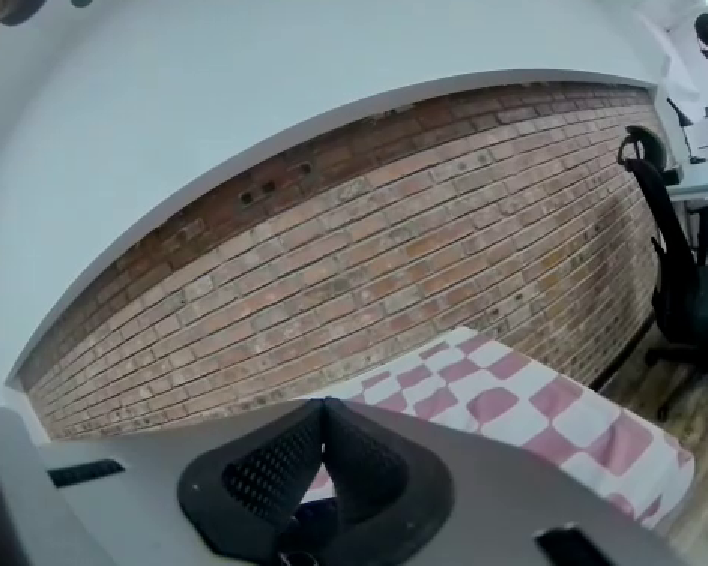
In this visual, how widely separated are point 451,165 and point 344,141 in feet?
1.083

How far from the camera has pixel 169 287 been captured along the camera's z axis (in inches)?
23.36

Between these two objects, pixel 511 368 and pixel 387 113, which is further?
pixel 387 113

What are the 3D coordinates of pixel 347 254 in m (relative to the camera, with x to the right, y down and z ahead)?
(-0.016, -0.080, 0.631)

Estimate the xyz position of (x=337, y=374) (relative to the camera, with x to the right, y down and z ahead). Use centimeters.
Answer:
(-4.7, 27.5, 65.0)

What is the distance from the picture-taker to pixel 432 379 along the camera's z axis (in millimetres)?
488

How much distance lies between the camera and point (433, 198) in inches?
25.21

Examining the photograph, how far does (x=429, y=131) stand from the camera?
62.6 centimetres

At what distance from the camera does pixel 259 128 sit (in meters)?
0.457

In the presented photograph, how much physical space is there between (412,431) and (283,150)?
2.364 ft

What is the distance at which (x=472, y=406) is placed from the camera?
1.178 feet

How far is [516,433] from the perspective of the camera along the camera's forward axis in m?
0.264

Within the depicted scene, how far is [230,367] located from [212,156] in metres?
0.605

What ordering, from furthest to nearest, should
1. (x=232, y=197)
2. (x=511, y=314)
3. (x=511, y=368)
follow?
(x=511, y=314), (x=232, y=197), (x=511, y=368)

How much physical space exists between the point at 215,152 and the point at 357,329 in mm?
601

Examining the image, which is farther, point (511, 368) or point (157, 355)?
point (157, 355)

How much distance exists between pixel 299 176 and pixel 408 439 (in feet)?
2.193

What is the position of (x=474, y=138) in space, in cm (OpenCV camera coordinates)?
(39.9, -46.8, 63.9)

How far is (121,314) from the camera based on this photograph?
22.86 inches

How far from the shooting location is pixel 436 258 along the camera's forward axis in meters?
0.652

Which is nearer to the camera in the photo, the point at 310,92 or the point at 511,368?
the point at 511,368

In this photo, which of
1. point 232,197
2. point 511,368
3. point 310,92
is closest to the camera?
point 511,368

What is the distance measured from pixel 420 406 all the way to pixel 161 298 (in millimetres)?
806
